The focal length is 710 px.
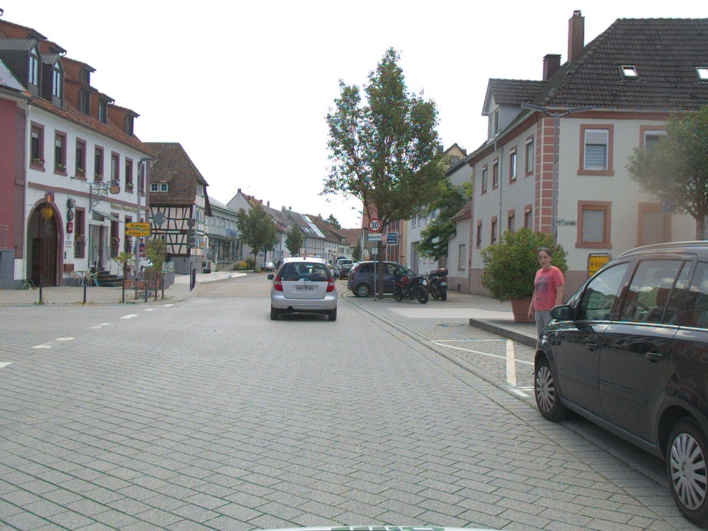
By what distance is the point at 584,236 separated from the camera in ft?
90.2

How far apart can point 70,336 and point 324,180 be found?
1835cm

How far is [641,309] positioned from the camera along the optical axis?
5.21 m

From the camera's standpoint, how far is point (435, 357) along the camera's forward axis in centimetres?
1136

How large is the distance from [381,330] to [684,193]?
675 centimetres

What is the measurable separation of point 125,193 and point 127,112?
5507mm

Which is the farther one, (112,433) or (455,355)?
(455,355)

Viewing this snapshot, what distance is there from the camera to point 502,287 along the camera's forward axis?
1630 cm

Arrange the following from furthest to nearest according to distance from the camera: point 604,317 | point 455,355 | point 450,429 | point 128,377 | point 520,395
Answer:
1. point 455,355
2. point 128,377
3. point 520,395
4. point 450,429
5. point 604,317

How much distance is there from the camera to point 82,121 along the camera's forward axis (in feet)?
120

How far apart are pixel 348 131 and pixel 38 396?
23.2 metres

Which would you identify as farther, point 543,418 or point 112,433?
point 543,418

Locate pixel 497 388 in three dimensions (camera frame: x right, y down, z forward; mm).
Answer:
(1720, 1407, 8569)

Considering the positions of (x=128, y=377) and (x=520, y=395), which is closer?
(x=520, y=395)

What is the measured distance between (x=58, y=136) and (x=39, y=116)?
193 cm

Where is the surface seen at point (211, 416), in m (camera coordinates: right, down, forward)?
(-1.39, 1.40, 6.97)

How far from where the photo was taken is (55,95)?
112 ft

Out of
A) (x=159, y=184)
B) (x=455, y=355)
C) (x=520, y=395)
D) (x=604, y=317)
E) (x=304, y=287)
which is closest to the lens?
(x=604, y=317)

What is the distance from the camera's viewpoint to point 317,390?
8438 mm

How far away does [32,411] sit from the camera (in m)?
7.13

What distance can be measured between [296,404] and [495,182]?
2894cm

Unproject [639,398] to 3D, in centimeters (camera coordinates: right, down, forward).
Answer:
(200, 88, 501)

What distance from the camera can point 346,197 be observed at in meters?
31.5
